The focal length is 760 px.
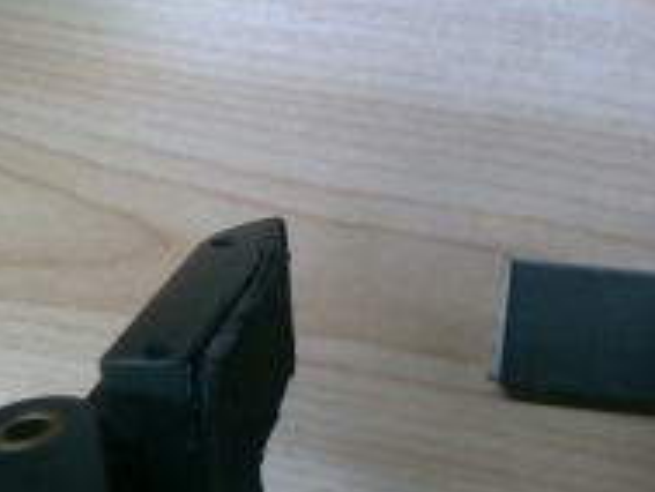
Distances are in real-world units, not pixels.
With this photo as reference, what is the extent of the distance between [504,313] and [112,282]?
0.069m

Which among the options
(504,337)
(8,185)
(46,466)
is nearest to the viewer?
(46,466)

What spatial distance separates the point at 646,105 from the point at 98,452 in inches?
3.90

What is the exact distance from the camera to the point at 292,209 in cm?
13.4

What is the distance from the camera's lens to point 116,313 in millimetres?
139

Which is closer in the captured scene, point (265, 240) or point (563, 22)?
point (265, 240)

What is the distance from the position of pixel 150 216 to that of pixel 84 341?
24 millimetres

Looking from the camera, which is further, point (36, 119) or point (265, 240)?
point (36, 119)

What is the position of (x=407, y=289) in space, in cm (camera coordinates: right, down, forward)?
(1.4, 0.7, 12.6)

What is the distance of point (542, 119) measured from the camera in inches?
4.91

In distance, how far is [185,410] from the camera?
6.9 centimetres

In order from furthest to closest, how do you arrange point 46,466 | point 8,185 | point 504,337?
1. point 8,185
2. point 504,337
3. point 46,466

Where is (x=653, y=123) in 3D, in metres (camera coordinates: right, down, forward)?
(0.055, -0.021, 0.120)

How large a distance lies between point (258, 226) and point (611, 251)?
59mm

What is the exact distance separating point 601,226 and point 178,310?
0.073 m

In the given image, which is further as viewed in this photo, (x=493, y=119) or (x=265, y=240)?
(x=493, y=119)

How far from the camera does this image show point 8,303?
145 millimetres

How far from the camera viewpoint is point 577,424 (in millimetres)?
116

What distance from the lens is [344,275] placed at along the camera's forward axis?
0.424 feet

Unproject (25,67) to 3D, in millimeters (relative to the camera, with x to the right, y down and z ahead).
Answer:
(-56, -34, 153)

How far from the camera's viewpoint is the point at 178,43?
145mm

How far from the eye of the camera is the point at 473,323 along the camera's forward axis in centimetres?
12.2
